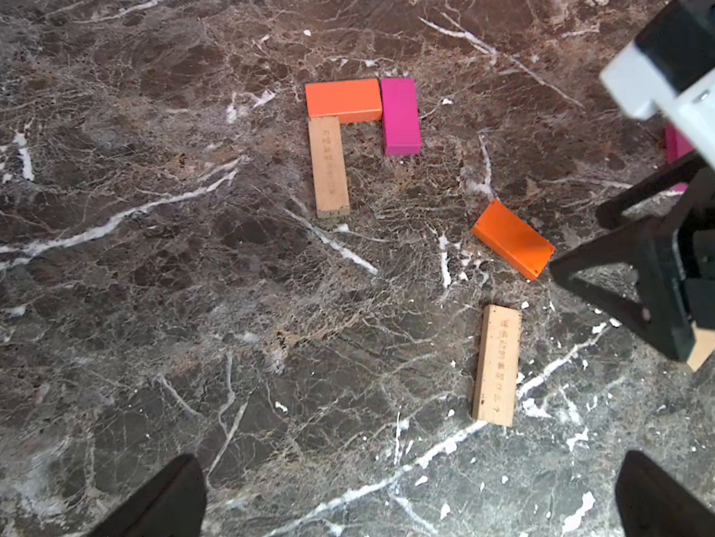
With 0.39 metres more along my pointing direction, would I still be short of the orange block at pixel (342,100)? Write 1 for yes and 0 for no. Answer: 0
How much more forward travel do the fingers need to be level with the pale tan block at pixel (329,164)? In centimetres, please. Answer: 25.2
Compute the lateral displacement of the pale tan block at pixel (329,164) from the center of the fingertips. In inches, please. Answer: 2.3 left
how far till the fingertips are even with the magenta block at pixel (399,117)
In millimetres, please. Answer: 287
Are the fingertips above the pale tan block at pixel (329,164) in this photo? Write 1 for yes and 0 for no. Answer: 0
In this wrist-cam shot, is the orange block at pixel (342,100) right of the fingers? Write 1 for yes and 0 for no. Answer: 0
